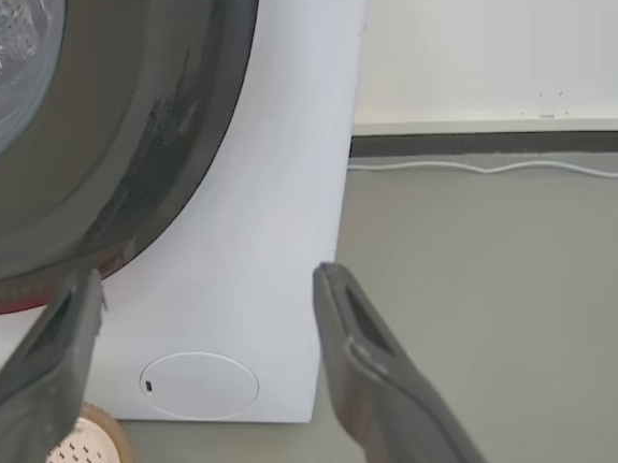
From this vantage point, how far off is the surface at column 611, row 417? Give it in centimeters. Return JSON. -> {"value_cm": 57.8}
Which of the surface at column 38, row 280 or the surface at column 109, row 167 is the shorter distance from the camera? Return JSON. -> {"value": "surface at column 109, row 167"}
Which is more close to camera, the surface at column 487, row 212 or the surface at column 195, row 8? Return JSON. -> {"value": "surface at column 195, row 8"}
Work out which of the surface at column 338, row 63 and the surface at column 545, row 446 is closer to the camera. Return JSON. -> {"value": "surface at column 338, row 63"}
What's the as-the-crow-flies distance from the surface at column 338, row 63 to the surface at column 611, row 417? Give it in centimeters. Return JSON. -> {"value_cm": 47.4}
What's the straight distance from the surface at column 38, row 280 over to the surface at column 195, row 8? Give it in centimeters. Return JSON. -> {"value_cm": 21.0}
